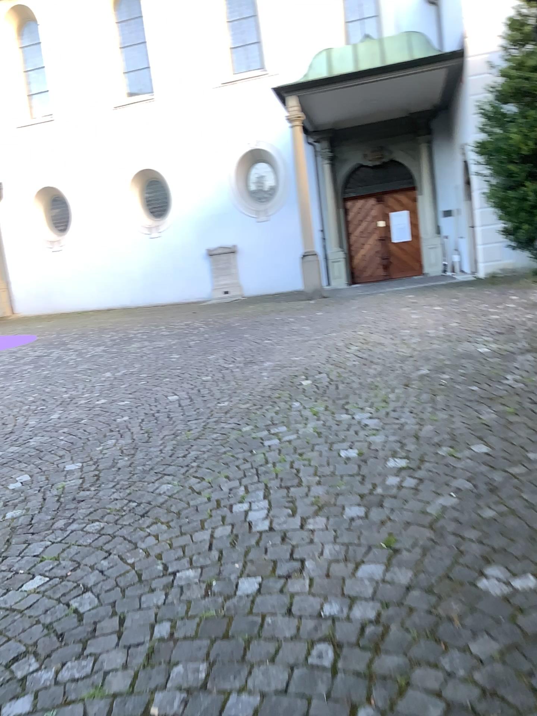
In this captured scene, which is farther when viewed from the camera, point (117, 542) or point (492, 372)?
point (492, 372)

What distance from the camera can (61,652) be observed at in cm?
197

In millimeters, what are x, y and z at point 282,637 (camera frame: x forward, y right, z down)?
(1855, 48, 897)

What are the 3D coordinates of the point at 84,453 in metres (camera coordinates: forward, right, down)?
(4.15, -1.28, 0.72)

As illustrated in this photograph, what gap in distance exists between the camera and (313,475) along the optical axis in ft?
10.1

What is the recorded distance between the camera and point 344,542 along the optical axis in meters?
2.36

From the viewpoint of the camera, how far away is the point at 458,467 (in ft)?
9.56

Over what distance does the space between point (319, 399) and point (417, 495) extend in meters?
1.86

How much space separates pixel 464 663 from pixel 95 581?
144cm

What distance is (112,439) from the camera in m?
4.40

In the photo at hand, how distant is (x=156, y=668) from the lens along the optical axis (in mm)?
1814

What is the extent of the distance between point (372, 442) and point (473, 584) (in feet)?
4.79

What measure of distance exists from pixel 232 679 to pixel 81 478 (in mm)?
2192

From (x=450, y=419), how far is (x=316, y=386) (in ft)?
5.01

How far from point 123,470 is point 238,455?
2.40 ft

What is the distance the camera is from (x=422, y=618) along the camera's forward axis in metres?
1.86

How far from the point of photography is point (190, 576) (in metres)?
2.29

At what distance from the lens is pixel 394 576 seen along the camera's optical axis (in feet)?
6.87

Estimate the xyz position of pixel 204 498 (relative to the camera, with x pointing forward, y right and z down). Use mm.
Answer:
(3021, -321, 751)
